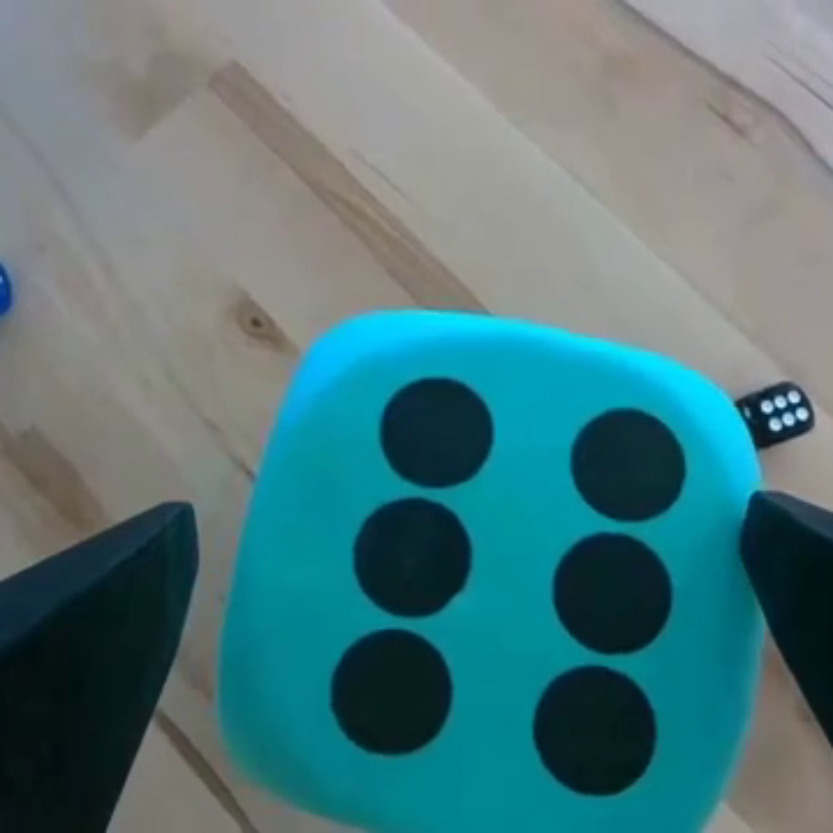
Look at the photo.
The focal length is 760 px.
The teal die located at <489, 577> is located 0.2 inches from the end effector's fingertips.
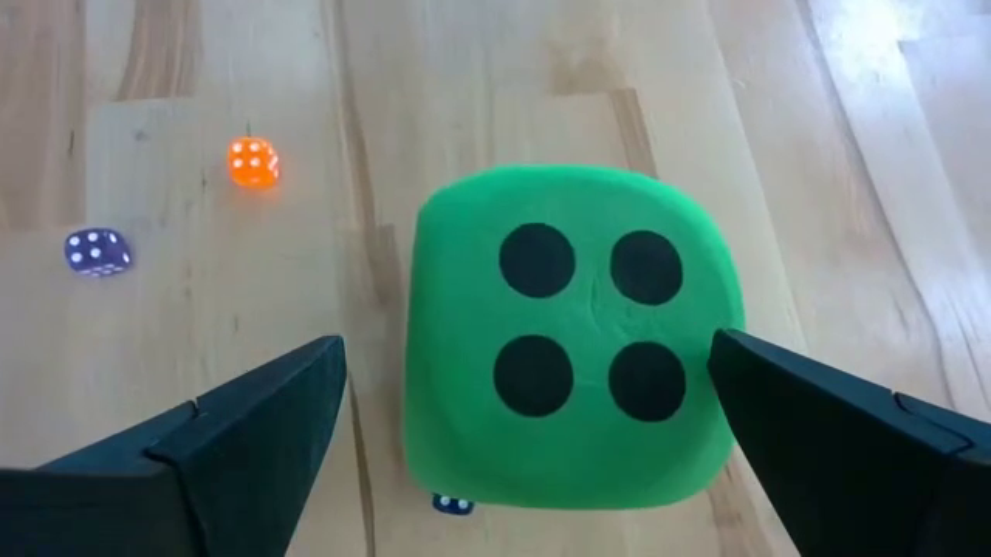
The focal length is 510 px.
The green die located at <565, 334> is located 0.3 inches from the end effector's fingertips.
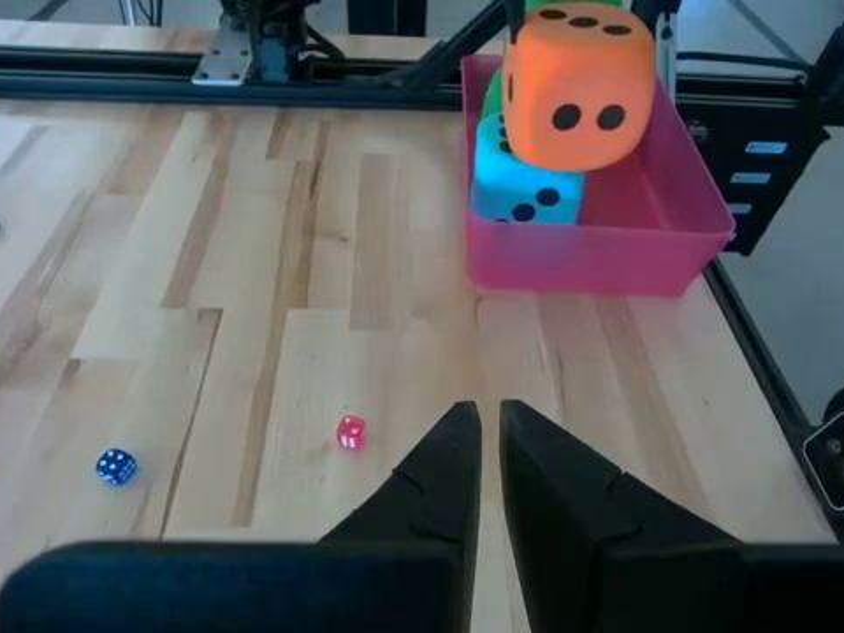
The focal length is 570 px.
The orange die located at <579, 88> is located 11.4 inches from the end effector's fingertips.
